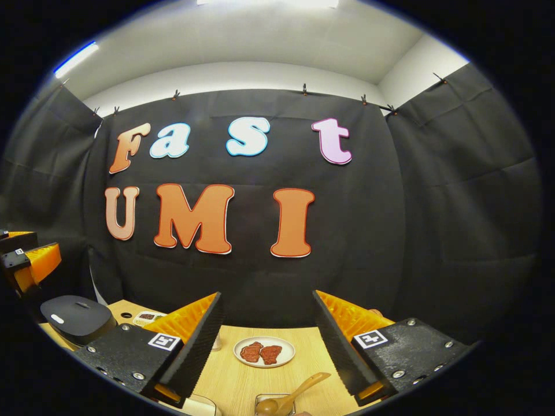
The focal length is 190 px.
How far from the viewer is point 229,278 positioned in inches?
27.99

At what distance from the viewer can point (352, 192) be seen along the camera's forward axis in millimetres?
793

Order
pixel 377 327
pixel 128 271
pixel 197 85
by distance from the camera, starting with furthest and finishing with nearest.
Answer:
1. pixel 197 85
2. pixel 128 271
3. pixel 377 327

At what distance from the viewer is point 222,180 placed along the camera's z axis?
2.460 ft

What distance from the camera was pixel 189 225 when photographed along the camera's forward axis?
71.4 cm

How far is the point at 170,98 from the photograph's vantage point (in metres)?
0.795

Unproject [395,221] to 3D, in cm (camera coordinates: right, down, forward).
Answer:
(57.9, 7.2, 78.1)

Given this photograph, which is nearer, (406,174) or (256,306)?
(256,306)

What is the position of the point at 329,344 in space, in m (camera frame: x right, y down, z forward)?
(0.033, 0.093, 0.080)

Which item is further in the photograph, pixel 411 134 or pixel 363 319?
pixel 411 134

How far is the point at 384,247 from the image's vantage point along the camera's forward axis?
76.0 centimetres

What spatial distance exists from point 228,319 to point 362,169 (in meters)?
1.016

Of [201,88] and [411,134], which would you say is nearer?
[411,134]

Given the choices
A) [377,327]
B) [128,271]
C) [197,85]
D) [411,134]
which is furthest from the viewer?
[197,85]

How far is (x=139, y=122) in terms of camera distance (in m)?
0.763

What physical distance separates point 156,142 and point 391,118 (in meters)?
1.392

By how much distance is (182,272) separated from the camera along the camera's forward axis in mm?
693

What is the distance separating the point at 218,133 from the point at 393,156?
92.7cm

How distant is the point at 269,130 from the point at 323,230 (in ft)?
1.845

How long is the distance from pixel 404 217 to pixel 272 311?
32.40 inches

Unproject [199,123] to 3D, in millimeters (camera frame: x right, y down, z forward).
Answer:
(-383, -483, 781)

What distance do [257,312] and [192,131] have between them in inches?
39.94

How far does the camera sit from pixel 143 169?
0.736 metres
